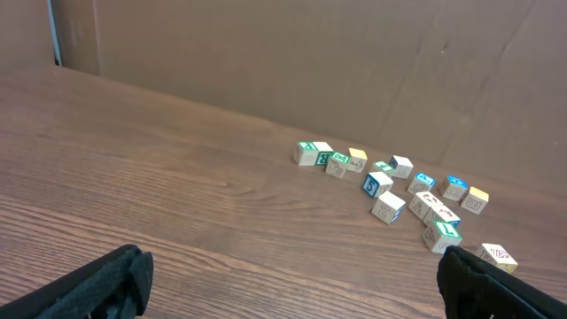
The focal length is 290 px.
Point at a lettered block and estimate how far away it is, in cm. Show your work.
Position in the image: (475, 200)
Endpoints: (469, 211), (480, 190)
Size in the image = sqrt((480 - 469)^2 + (211 - 190)^2) = 24 px
Physical size: about 3.9 cm
Distance = focal length * physical size / size in the image = 290 * 3.9 / 24 = 47.1 cm
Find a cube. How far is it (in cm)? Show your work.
Position in the image: (388, 206)
Endpoints: (381, 218), (395, 196)
Size in the image = sqrt((395 - 381)^2 + (218 - 196)^2) = 26 px
Physical size: about 3.6 cm
Distance = focal length * physical size / size in the image = 290 * 3.6 / 26 = 40.2 cm
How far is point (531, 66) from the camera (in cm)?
51.8
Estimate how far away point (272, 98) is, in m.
0.617
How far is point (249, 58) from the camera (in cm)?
58.4
